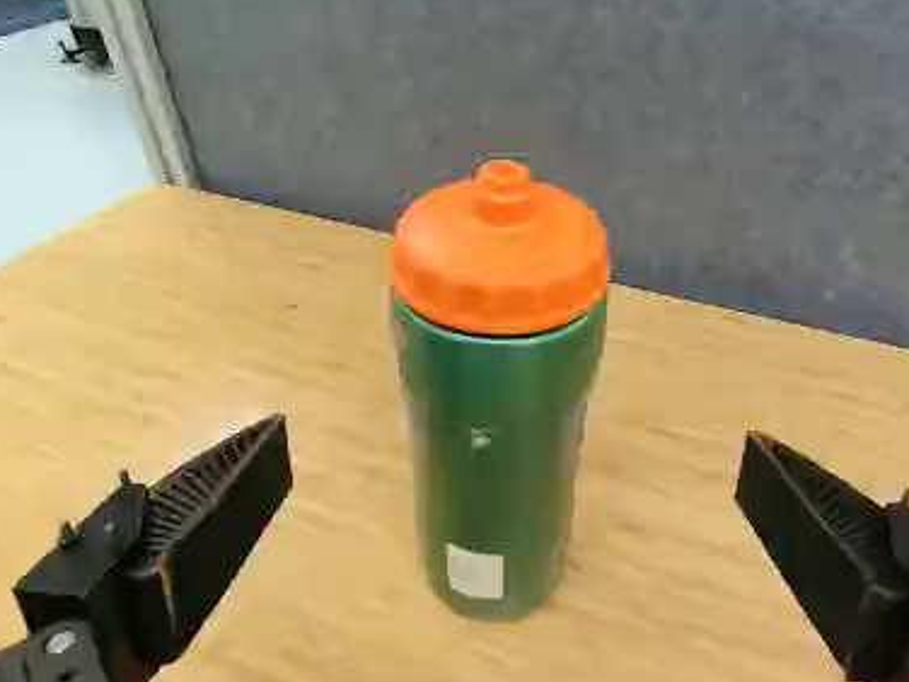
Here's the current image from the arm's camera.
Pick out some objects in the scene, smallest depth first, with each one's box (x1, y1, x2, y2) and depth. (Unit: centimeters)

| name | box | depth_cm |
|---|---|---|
| green water bottle | [392, 160, 609, 619] | 16.3 |
| red object | [392, 160, 609, 336] | 16.7 |

